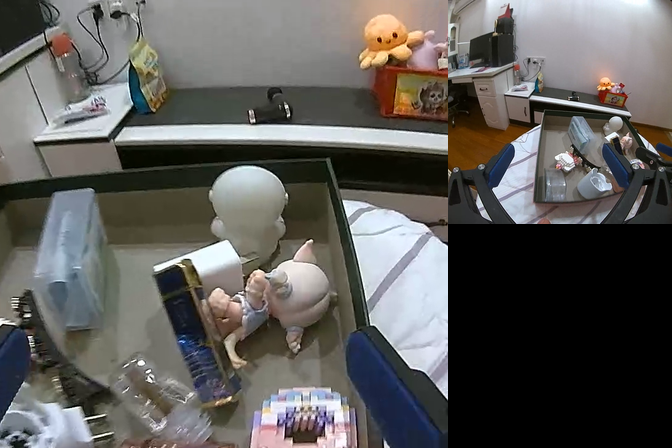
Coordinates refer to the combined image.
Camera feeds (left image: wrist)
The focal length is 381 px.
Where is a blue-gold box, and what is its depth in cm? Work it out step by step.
Position in the image: (198, 335)
Edges: (176, 341), (215, 326)
Apparent size = √((215 − 176)² + (341 − 326)²) = 42 px
Real size ≈ 2.1 cm
Distance from the camera = focal length × real size ÷ apparent size = 381 × 2.1 ÷ 42 = 19.1 cm
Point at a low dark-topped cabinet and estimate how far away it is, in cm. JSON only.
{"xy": [316, 120], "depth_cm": 97.4}
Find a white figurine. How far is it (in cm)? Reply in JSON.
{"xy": [248, 210], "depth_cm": 22.9}
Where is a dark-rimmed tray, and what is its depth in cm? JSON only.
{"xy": [340, 231], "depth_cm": 21.4}
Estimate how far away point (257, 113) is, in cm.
99.4
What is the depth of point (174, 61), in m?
1.233
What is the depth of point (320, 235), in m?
0.261
